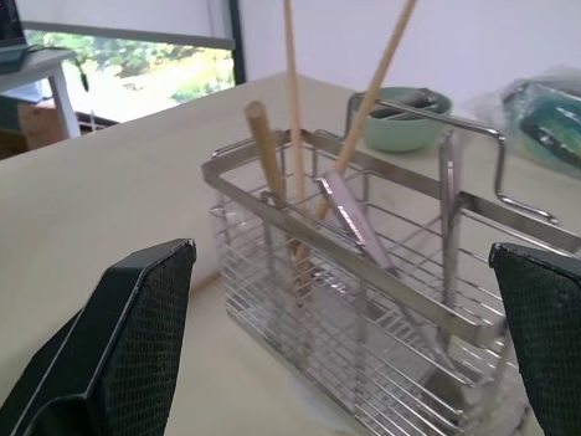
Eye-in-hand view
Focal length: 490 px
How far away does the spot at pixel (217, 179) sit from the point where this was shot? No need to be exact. 12 inches
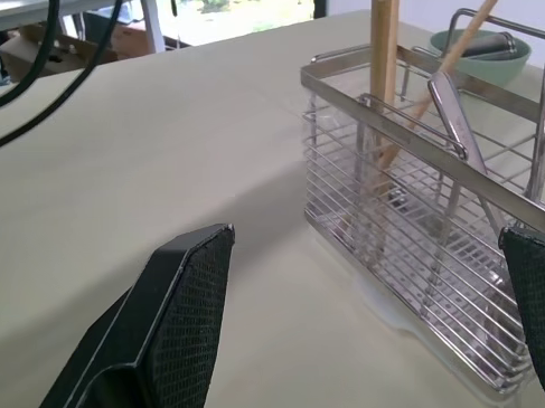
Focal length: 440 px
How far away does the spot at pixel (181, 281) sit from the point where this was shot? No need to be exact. 3 inches
